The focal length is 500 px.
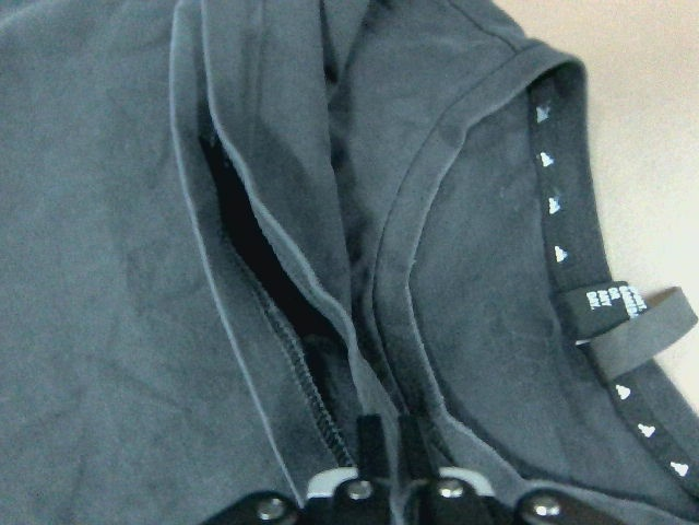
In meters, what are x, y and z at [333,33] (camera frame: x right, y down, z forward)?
(-0.008, -0.102, 0.226)

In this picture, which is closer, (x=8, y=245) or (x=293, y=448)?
(x=293, y=448)

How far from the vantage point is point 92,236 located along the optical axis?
210mm

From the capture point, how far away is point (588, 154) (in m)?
0.226

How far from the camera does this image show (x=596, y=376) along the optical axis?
0.211 metres

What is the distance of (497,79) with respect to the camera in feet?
0.751

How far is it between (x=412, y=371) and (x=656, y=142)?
15.0cm

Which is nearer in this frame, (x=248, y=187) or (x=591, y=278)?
(x=248, y=187)

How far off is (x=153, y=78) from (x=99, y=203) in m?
0.059

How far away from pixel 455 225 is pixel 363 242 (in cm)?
4.1

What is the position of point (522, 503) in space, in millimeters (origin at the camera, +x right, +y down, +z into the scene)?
(34, 48, 100)

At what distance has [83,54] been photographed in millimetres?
223

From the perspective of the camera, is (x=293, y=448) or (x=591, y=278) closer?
(x=293, y=448)

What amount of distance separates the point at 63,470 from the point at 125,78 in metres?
0.163

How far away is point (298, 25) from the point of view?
0.683ft

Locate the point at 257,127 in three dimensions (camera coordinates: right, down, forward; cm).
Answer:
(-3.6, -5.1, 19.4)

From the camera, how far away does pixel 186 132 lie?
194 millimetres

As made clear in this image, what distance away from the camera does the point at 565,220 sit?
221 millimetres

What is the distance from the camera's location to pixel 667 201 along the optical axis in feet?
0.716

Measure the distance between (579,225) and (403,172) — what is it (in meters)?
0.080

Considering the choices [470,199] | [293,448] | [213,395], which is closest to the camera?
[293,448]

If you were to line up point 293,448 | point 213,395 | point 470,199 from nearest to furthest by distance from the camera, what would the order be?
point 293,448, point 213,395, point 470,199

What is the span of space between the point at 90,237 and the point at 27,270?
1.19 inches
